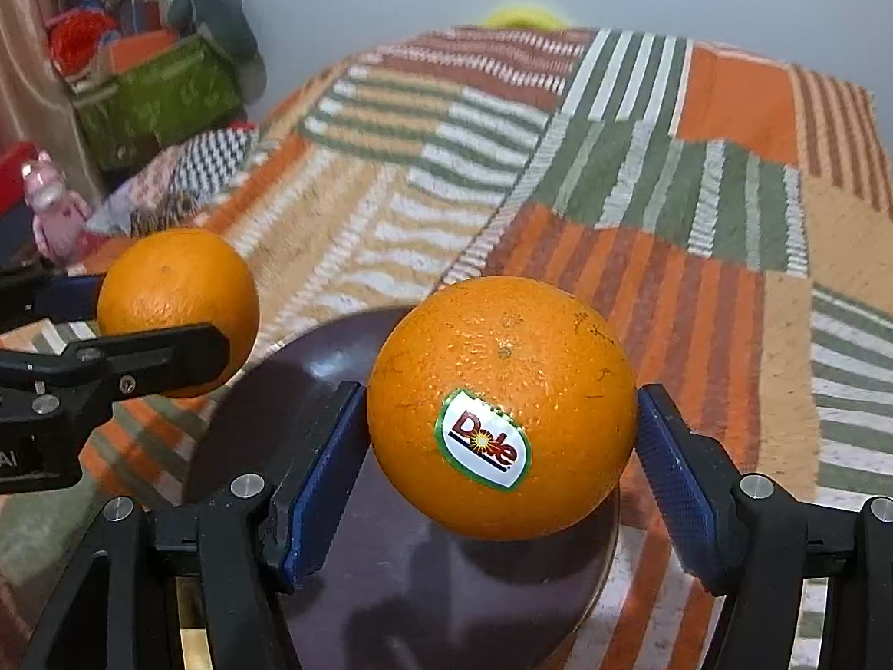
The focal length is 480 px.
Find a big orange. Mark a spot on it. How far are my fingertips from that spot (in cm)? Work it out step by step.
Where the fingertips would meet: at (502, 407), depth ≈ 12.9 cm
Big orange: at (501, 395), depth ≈ 9.1 cm
Forward = object depth - fingertip depth = 9.1 - 12.9 = -3.8 cm
Right of the fingertips ≈ 0.0 cm
Down from the fingertips ≈ -1.3 cm
Straight-line distance = sqrt(forward^2 + right^2 + down^2) = sqrt((-3.8)^2 + 0.0^2 + (-1.3)^2) = 4.0 cm
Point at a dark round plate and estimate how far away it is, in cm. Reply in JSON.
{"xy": [416, 624], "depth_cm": 14.4}
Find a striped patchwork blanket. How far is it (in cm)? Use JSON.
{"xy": [705, 194], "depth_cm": 31.3}
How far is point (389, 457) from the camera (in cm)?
9.5
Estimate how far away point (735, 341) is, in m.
0.24
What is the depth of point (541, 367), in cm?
9.5
